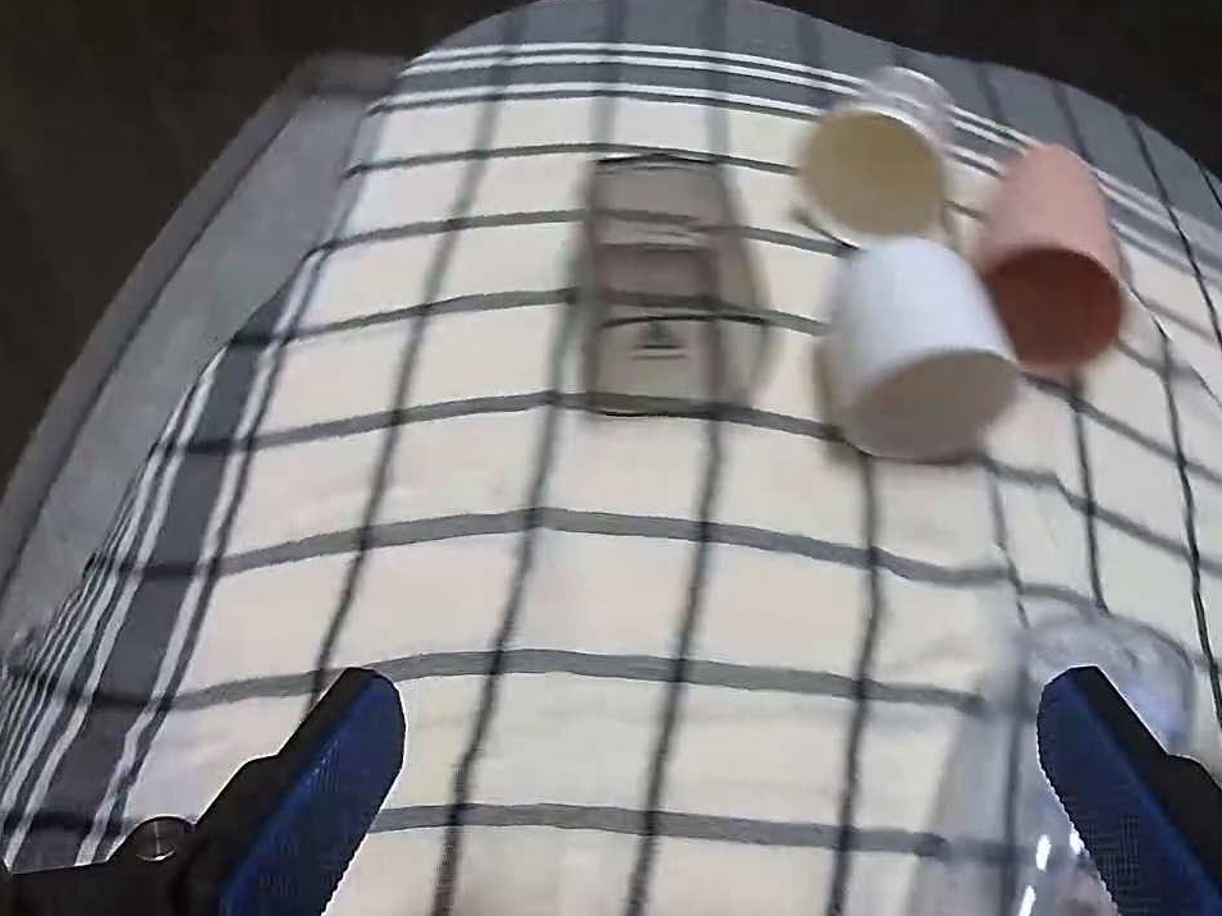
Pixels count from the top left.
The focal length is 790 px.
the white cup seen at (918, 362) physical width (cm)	6.6
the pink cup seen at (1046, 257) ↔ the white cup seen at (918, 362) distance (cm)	10.2
